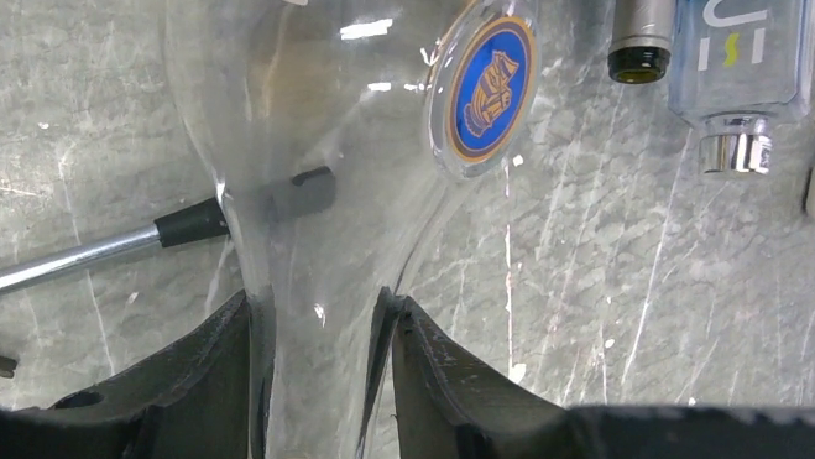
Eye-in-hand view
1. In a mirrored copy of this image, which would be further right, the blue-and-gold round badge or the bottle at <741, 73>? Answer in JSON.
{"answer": "the blue-and-gold round badge"}
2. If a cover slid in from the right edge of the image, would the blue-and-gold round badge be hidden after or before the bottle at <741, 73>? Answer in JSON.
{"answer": "after"}
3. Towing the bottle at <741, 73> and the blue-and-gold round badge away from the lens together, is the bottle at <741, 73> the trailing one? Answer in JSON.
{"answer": "no"}
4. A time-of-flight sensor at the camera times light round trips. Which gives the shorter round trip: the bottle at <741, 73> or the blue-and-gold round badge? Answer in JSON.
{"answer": "the blue-and-gold round badge"}
